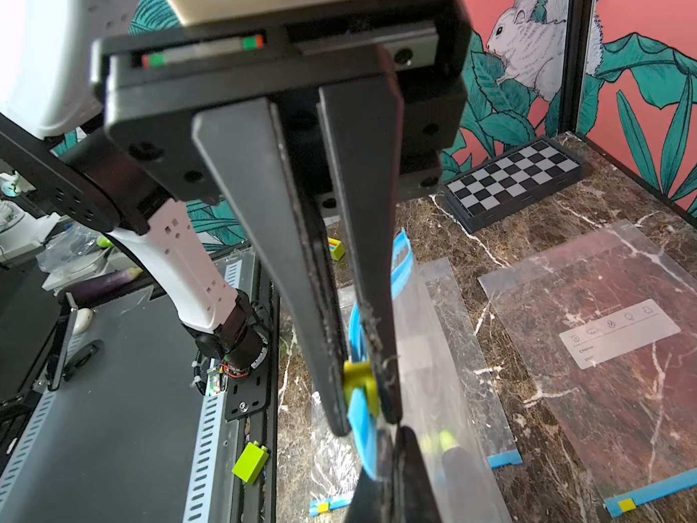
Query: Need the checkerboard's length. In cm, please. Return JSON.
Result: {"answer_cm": 25.0}
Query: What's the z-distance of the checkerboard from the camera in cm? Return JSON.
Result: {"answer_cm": 65.4}
